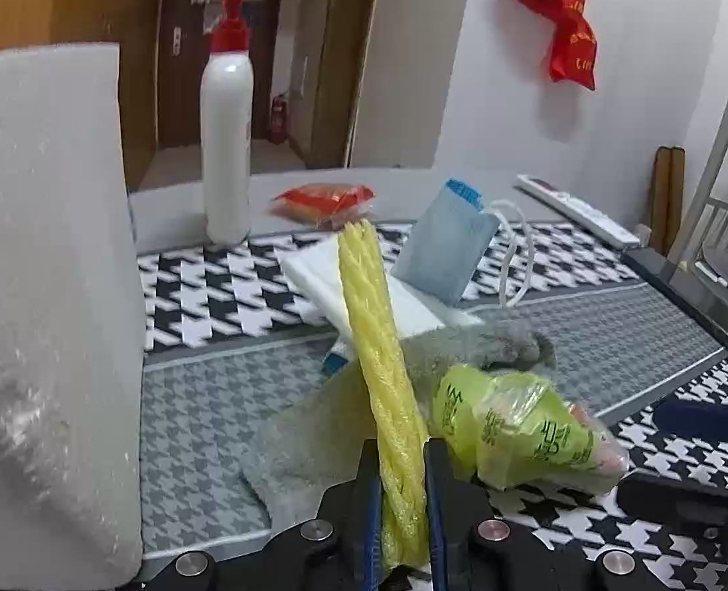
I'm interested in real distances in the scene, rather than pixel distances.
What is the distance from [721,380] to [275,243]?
0.379 m

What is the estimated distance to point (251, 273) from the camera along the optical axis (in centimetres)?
27.8

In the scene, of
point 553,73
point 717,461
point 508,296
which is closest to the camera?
point 717,461

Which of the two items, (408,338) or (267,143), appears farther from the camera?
(267,143)

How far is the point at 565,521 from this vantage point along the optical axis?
0.460ft

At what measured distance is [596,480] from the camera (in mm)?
131

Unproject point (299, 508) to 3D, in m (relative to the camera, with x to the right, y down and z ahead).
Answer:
(-0.025, 0.078, 0.135)

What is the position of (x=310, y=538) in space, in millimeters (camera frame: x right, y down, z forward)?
(-12, 48, 72)

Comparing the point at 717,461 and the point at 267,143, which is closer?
the point at 717,461

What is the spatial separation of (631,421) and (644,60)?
6.470 ft

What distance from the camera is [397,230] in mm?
354

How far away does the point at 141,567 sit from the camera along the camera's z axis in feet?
0.364

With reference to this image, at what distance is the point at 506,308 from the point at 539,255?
0.112 meters

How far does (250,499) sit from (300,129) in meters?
3.242

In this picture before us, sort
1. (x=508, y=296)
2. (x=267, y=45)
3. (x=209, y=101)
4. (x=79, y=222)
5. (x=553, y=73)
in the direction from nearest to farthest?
(x=79, y=222) < (x=209, y=101) < (x=508, y=296) < (x=553, y=73) < (x=267, y=45)

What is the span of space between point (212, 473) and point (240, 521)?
0.084 ft

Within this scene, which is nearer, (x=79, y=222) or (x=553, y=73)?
(x=79, y=222)

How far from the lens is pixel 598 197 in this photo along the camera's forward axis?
171.8 cm

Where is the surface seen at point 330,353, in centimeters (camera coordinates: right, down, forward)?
(-1.7, 2.9, 20.2)

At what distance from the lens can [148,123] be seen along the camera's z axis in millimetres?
2725

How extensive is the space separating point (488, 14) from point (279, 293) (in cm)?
131.2

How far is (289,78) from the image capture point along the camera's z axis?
10.752ft

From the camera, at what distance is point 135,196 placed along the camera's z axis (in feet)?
1.277
